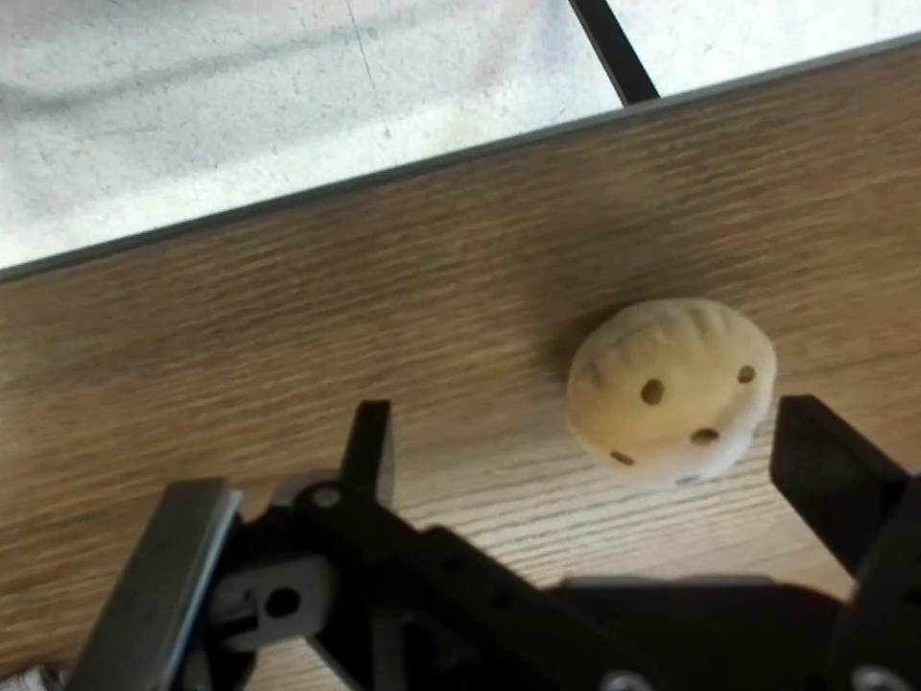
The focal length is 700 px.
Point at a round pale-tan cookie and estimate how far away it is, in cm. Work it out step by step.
Pixel: (671, 385)
Endpoints: (567, 391), (772, 391)
Apparent size = 772 − 567 = 205 px
Physical size ≈ 4.8 cm
Depth = focal length × physical size / apparent size = 700 × 4.8 / 205 = 16.4 cm
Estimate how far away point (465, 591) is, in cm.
8.5
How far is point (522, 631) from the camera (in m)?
0.077
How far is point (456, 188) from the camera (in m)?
0.170
